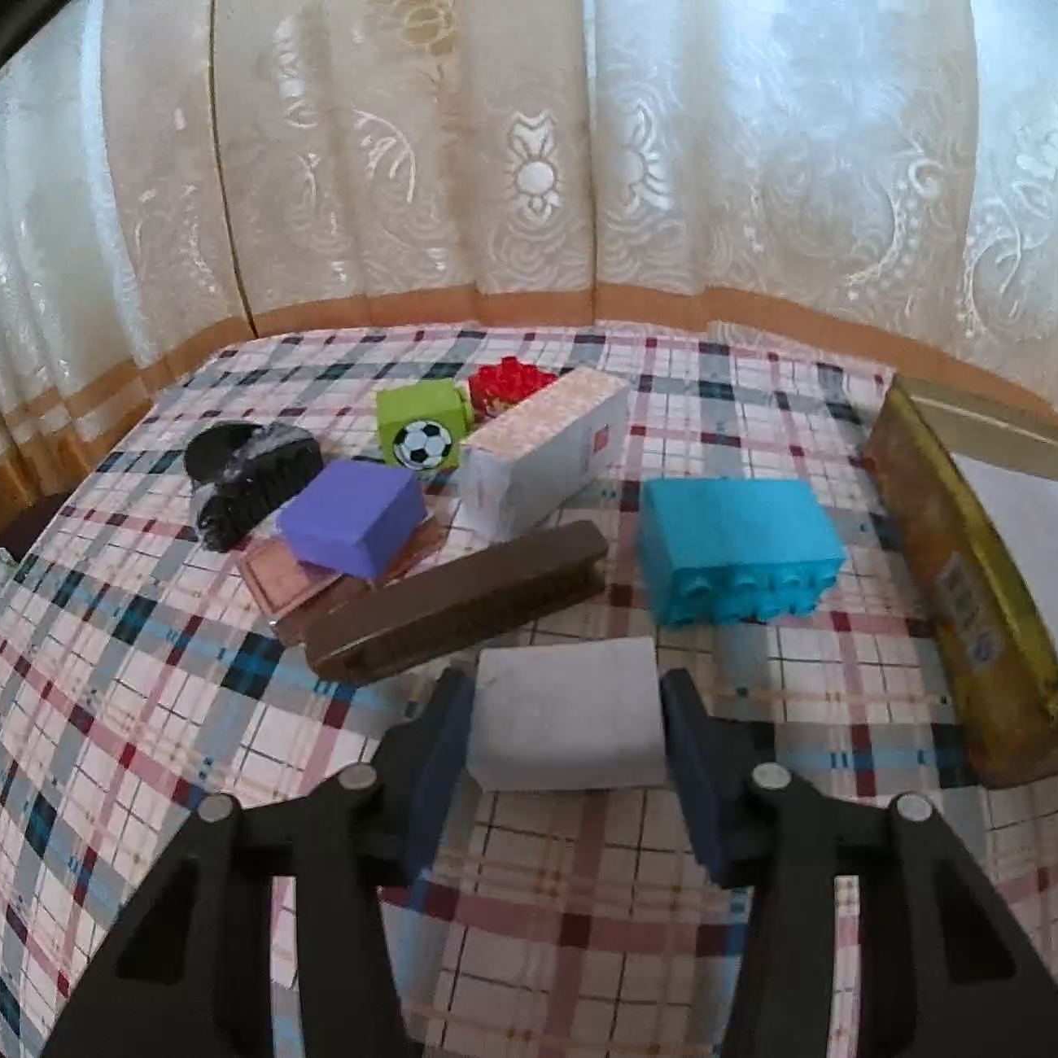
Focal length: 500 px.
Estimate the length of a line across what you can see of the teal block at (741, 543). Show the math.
Actual span ≈ 4.8 cm
Edge pixels: (740, 478), (743, 619)
Apparent span = √((743 - 740)² + (619 - 478)²) = 141 px
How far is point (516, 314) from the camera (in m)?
0.336
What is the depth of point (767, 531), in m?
0.151
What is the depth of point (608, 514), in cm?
20.0
